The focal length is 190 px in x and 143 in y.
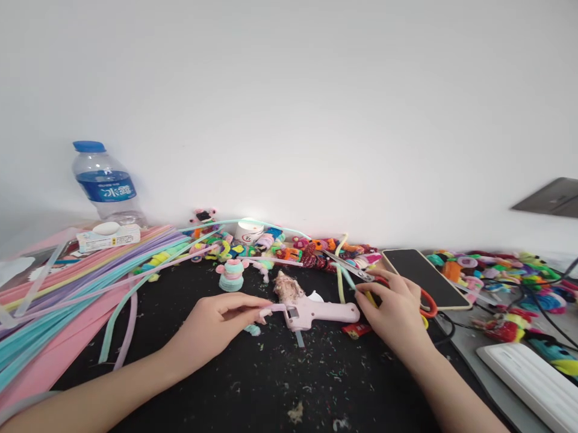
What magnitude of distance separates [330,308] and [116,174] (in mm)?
421

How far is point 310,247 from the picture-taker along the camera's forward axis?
0.361 metres

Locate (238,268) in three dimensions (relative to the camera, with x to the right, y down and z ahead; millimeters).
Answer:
(-77, 106, 281)

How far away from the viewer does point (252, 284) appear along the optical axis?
1.064ft

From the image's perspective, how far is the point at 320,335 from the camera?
273mm

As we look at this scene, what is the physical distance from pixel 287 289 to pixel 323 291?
0.075m

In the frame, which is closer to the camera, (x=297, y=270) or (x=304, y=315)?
(x=304, y=315)

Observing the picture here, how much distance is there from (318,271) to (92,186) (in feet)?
1.382

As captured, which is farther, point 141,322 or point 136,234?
point 136,234

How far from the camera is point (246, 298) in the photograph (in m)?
0.228

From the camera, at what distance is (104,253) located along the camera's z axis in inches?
10.73

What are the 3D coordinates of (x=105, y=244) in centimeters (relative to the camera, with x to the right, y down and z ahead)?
(-30.9, 6.3, 29.0)

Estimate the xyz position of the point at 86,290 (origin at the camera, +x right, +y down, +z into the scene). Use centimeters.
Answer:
(-27.5, 13.4, 23.1)

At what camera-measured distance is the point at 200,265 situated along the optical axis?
1.078ft

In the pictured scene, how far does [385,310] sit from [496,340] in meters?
0.221

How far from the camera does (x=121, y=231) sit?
11.72 inches

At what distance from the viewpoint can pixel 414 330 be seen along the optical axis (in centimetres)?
24.5

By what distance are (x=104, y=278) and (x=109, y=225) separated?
0.381 ft

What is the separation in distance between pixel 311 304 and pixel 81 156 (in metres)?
0.430

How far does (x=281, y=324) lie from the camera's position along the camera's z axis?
0.272 metres

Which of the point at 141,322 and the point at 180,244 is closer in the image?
the point at 141,322
